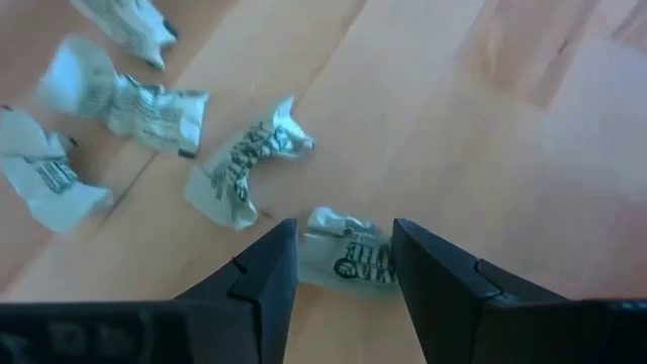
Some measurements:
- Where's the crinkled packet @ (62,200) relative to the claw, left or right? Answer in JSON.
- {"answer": "left"}
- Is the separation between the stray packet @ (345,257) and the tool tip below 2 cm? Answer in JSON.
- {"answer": true}
